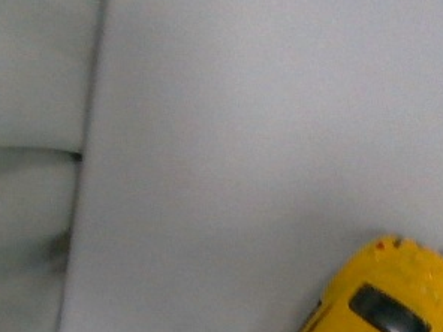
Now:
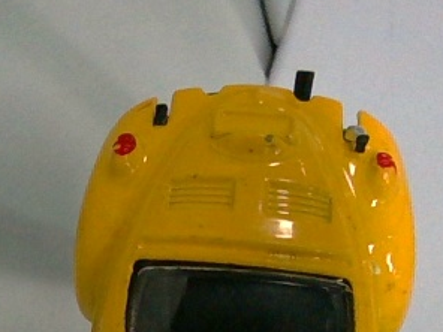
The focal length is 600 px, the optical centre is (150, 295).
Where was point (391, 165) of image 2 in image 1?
moved
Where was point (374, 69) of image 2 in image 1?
out of view
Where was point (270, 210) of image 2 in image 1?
moved
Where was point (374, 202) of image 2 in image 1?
moved
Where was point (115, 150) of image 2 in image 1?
moved
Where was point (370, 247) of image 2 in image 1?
moved
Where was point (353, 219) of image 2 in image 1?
moved
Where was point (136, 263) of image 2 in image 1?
moved
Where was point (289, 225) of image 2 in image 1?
moved
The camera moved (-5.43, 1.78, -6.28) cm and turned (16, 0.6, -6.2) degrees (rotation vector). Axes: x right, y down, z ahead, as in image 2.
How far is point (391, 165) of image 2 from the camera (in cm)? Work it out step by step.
Match in image 1: it moved, so can't triangulate
Depth ≈ 8.0 cm
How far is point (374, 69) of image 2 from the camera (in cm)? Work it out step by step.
Match in image 1: out of view, so can't triangulate
Depth ≈ 31.5 cm
